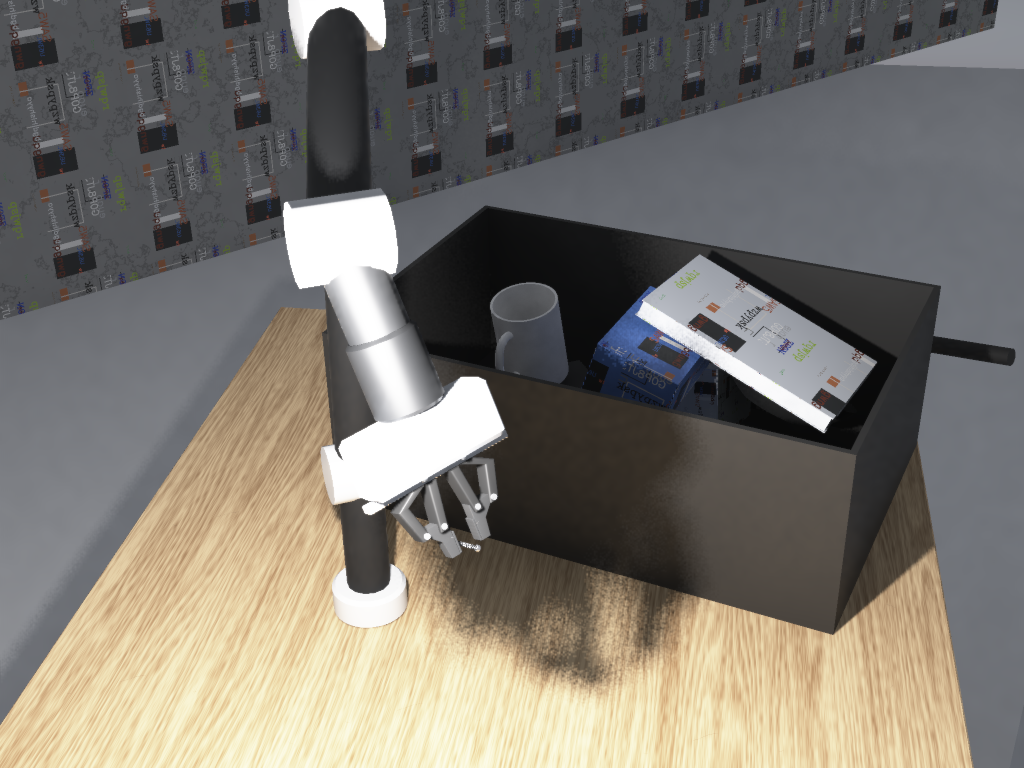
Operator: What's the camera depth reading for pixel (584,497), in cm?
Robot: Approximately 148 cm.
Operator: The mug at (529,337) closer than 80 cm to the lens? Yes or no?
Robot: No.
Operator: Determine whether pixel (668,487) or pixel (333,0) is closer to the camera.
Robot: Pixel (333,0).
Operator: Find the depth of pixel (322,23). [cm]
Robot: Approximately 105 cm.
